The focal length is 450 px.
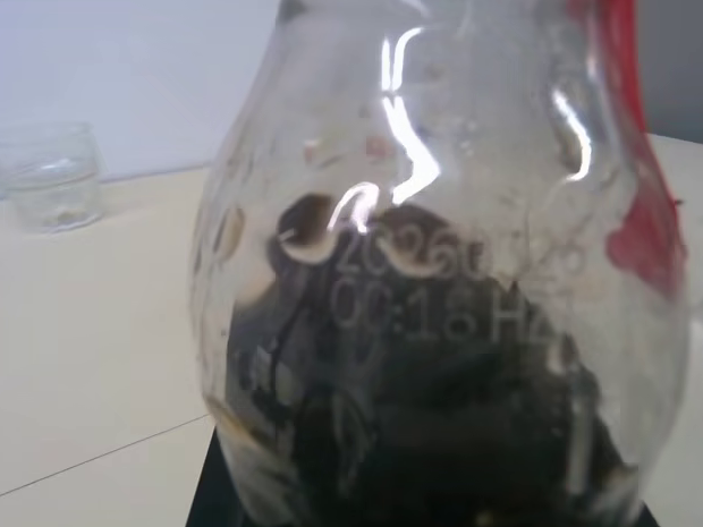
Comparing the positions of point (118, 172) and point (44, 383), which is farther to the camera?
point (118, 172)

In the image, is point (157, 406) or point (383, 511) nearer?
point (383, 511)

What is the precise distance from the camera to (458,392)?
0.252ft

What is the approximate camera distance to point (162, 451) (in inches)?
7.43

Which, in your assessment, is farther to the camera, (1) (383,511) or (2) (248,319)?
(2) (248,319)

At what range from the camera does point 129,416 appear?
8.10 inches

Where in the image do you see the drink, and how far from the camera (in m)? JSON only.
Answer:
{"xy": [438, 445], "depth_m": 0.068}

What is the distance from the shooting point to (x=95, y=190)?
38.3 centimetres

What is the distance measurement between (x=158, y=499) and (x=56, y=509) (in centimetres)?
3.7

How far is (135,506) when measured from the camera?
0.167 meters

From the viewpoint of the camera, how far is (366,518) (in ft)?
0.196

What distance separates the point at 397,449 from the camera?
0.067 metres

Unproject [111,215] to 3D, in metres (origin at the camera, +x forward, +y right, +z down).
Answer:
(0.408, -0.221, -0.044)

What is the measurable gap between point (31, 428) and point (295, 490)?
19.7 centimetres

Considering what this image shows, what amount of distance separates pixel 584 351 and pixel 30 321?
0.301m

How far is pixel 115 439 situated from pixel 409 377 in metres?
0.173

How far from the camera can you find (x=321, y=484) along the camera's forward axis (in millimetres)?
64

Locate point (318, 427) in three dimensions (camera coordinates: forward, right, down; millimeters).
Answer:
(71, -5, 26)
